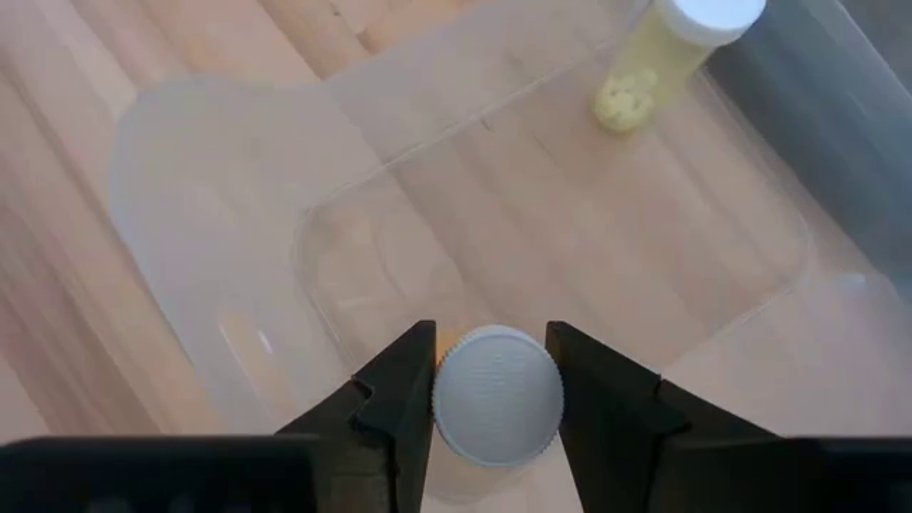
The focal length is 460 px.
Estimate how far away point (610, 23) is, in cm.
18.6
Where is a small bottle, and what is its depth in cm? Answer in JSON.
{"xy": [686, 27], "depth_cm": 11.8}
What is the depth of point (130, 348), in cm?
15.9
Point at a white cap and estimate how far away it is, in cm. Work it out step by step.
Location: (499, 386)
Endpoints: (498, 327), (498, 465)
Span in the image = 465 − 327 = 138 px
Physical span ≈ 2.8 cm
Depth = focal length × physical span / span in the image = 460 × 2.8 / 138 = 9.3 cm
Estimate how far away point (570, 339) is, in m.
0.09
